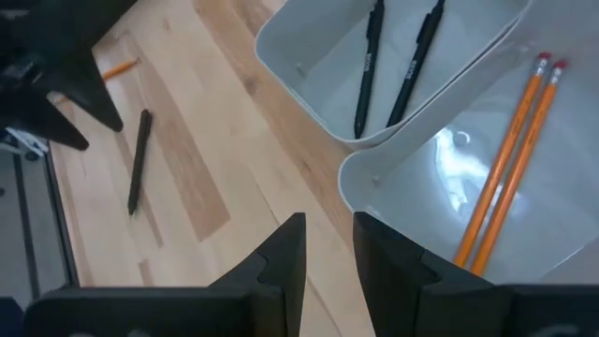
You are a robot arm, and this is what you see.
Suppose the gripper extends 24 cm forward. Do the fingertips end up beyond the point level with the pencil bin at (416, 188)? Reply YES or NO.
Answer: YES
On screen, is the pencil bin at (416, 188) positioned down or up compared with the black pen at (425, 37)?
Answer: down
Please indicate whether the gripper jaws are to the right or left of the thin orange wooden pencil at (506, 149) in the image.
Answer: left
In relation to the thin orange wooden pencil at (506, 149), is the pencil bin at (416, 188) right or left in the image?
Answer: left
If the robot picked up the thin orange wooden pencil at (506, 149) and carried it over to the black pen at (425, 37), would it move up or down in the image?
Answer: up
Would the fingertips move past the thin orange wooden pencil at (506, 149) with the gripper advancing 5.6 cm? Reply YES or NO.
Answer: NO
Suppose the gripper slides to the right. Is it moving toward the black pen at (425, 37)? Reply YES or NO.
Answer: YES
